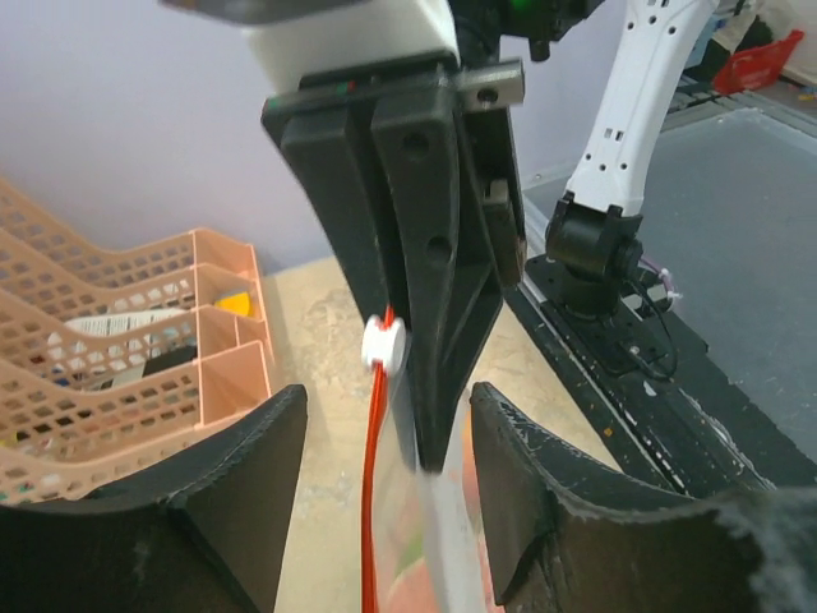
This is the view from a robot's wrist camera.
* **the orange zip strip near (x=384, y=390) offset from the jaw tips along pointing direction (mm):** 6
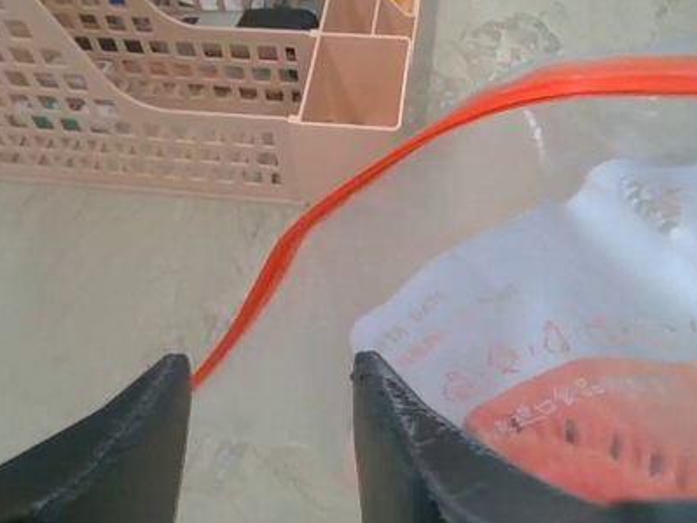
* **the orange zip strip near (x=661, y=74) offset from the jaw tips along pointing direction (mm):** 31
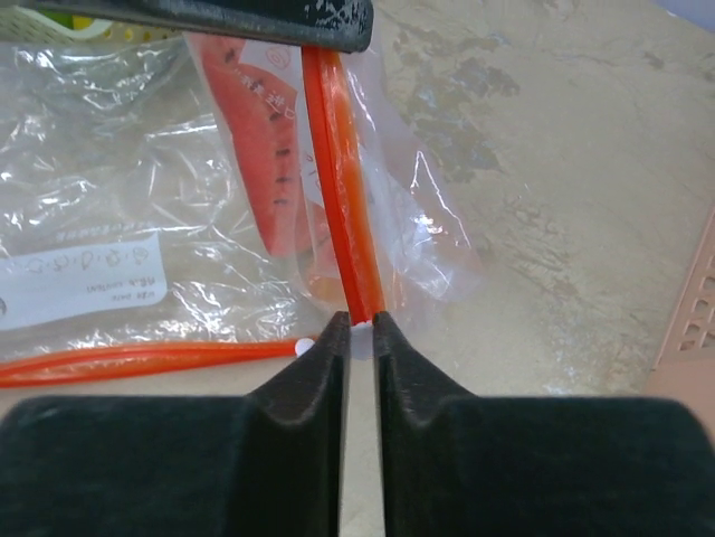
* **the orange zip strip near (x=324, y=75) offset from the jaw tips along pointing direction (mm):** 36
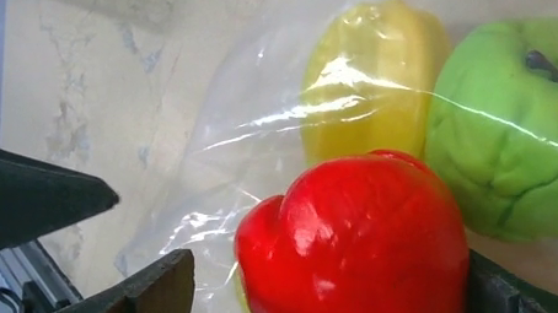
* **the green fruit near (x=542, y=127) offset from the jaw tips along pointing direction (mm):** 9
